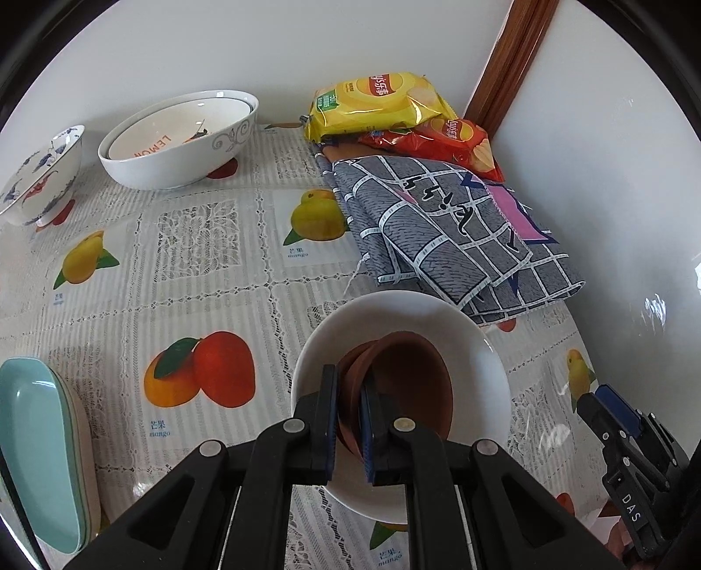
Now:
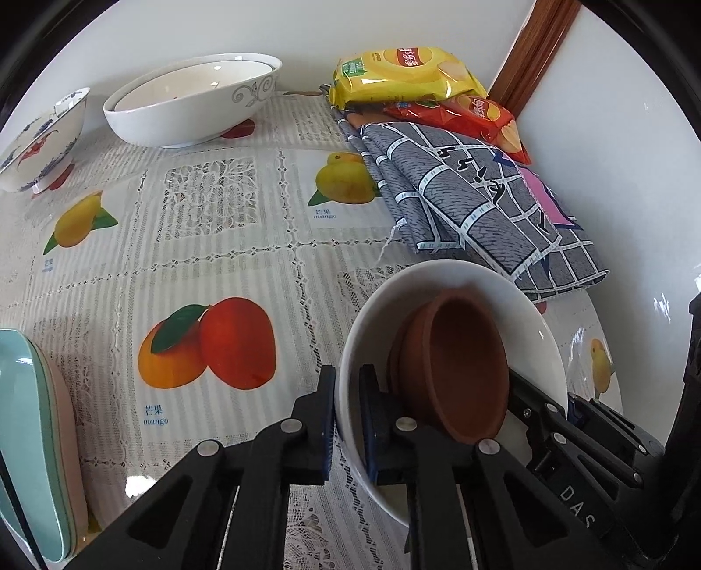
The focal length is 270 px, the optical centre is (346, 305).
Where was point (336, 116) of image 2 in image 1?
[313, 150]
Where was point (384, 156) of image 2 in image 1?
[351, 194]
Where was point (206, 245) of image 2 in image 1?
[196, 285]
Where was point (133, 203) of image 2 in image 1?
[132, 245]
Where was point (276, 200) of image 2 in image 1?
[255, 241]
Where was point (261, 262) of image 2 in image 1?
[242, 299]
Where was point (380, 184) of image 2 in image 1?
[349, 220]
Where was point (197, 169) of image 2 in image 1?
[186, 213]
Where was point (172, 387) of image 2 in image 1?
[173, 406]
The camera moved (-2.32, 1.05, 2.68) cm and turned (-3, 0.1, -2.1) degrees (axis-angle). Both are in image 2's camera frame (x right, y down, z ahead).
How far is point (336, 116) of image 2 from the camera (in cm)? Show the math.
Match in image 1: (313, 150)
Lens distortion: too large to triangulate
Depth ≈ 26.6 cm
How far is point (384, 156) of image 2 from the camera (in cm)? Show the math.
Match in image 1: (351, 194)
Lens distortion: too large to triangulate
Depth ≈ 19.5 cm
